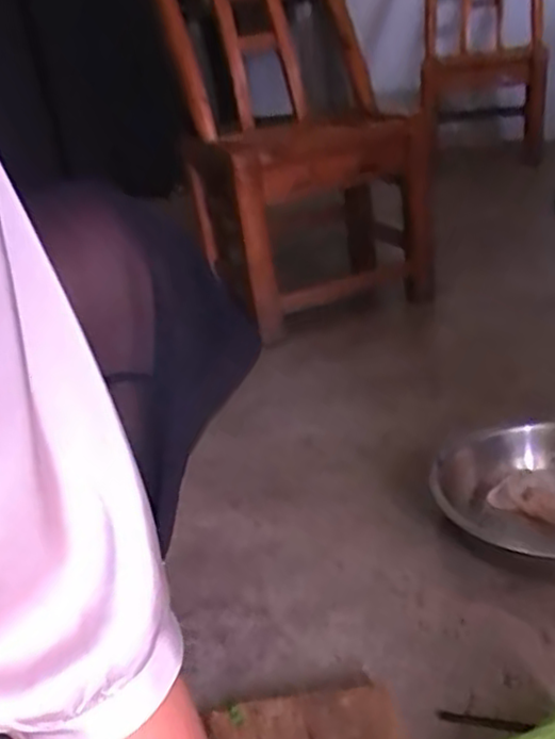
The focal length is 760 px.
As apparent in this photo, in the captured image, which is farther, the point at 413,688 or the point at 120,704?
the point at 413,688

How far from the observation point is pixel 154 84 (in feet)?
4.852

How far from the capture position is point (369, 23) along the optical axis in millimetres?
2704

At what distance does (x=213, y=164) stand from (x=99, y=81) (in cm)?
37.5

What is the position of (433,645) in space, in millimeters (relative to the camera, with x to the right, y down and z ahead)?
(141, 251, 662)

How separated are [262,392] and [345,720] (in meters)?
0.714

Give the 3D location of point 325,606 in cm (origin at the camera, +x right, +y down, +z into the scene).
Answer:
(4.7, 23.2, 72.0)

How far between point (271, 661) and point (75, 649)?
1.330ft

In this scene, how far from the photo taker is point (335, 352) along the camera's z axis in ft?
4.270

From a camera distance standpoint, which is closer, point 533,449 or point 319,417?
point 533,449

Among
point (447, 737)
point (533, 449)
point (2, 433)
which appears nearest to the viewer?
point (2, 433)

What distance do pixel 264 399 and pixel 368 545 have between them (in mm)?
448

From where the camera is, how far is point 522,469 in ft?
2.788

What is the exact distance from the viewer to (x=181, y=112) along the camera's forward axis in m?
1.431

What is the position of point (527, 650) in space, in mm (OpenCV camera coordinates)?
(222, 248, 644)

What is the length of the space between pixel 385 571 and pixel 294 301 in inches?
33.33

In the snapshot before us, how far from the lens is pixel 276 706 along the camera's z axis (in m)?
0.591

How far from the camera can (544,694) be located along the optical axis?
1.977 feet

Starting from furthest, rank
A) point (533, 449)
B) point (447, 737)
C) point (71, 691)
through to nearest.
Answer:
1. point (533, 449)
2. point (447, 737)
3. point (71, 691)

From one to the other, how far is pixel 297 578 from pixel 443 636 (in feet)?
0.581

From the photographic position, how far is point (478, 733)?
573mm

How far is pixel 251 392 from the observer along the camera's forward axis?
4.080ft

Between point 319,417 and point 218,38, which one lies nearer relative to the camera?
point 319,417
